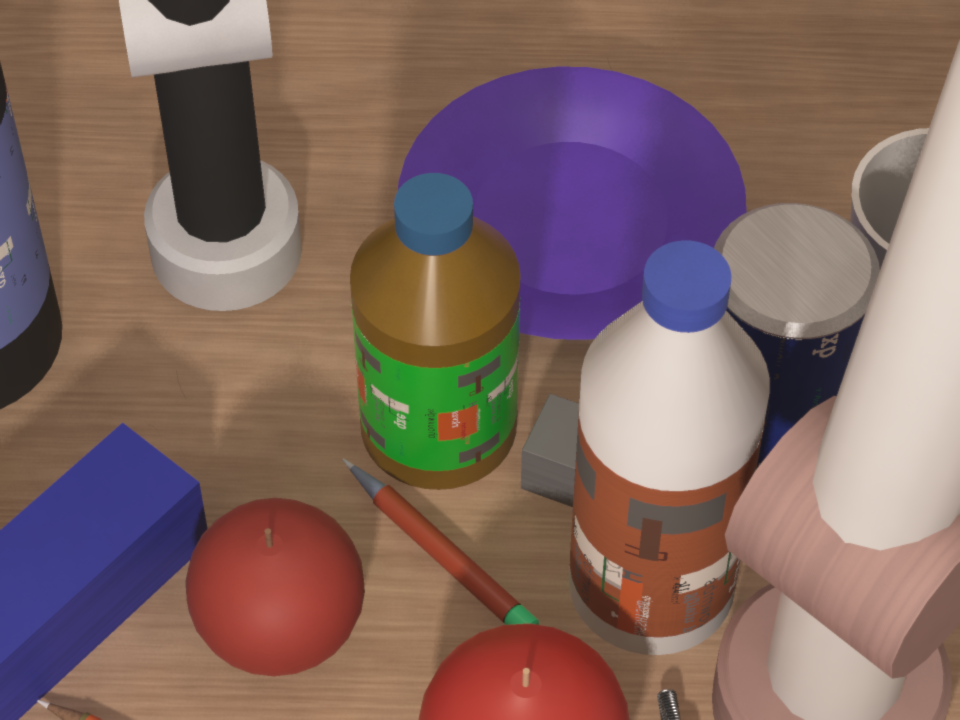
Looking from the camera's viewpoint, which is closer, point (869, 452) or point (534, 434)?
point (869, 452)

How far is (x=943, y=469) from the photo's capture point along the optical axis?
2.609 feet

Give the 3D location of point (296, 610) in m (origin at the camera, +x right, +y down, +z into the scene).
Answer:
(-0.070, 0.096, 0.936)

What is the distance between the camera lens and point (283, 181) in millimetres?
1085

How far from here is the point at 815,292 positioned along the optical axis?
94.0 cm

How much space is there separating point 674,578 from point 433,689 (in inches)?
4.04

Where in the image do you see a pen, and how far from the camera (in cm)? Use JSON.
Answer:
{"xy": [443, 550], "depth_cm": 100.4}

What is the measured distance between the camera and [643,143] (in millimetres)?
1131

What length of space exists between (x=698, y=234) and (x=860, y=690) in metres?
0.267

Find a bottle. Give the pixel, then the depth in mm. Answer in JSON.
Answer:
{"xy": [665, 457], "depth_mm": 867}

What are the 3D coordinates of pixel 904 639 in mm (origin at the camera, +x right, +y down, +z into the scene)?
(144, 95, 826)

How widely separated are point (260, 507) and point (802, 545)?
229mm

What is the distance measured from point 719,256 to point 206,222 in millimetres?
294

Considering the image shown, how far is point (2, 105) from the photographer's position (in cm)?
94.5

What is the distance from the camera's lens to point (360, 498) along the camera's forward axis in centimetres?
103.0

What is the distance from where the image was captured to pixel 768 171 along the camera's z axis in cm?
113.2

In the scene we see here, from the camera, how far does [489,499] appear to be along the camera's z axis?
1.030m

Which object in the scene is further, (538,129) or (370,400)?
(538,129)

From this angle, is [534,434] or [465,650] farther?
[534,434]
